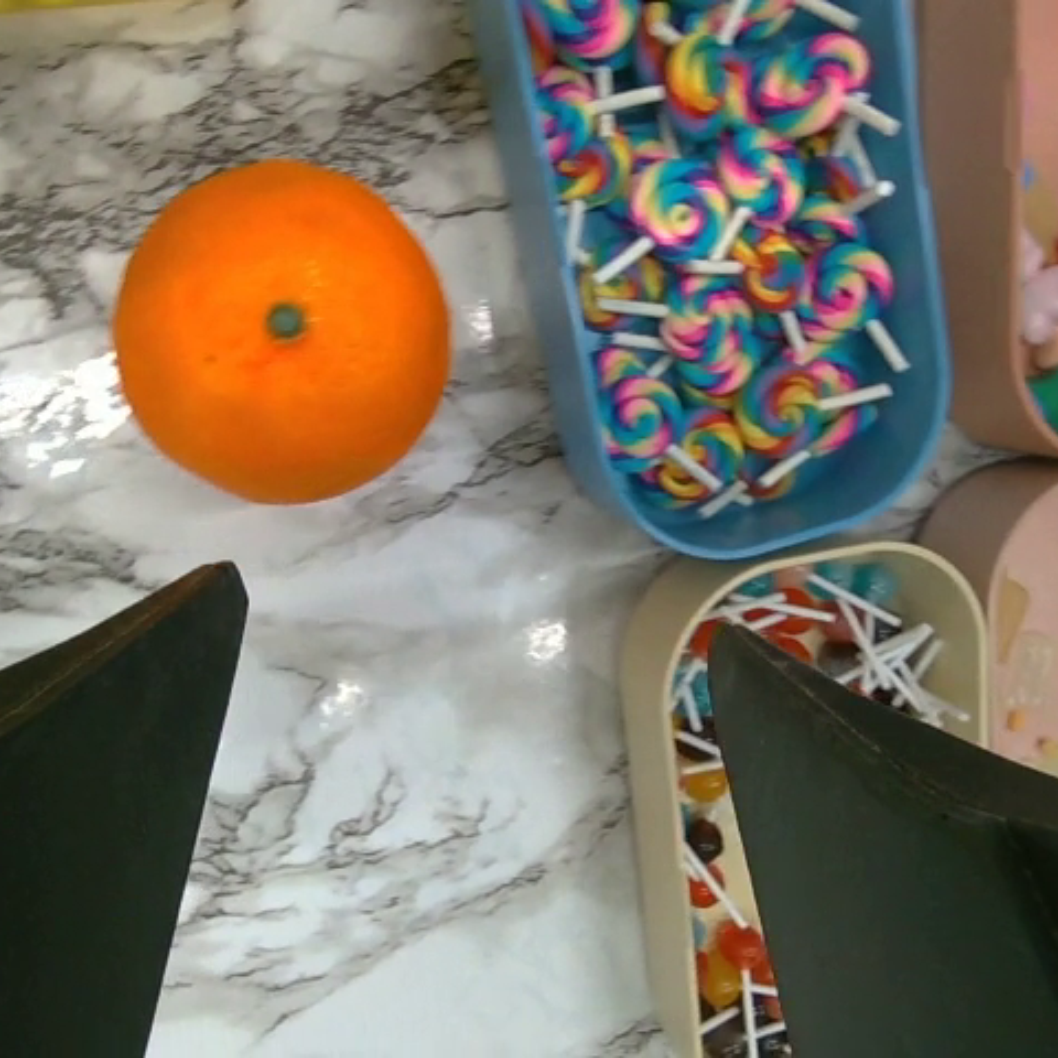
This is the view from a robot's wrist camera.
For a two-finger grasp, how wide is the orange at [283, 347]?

Approximately 7 cm.

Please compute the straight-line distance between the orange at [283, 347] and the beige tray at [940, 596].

I get 20 cm.

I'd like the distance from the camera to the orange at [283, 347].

Roughly 17 cm.

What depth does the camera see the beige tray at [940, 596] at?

The beige tray at [940, 596] sits about 25 cm away.

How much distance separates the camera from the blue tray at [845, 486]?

It's roughly 25 cm from the lens.

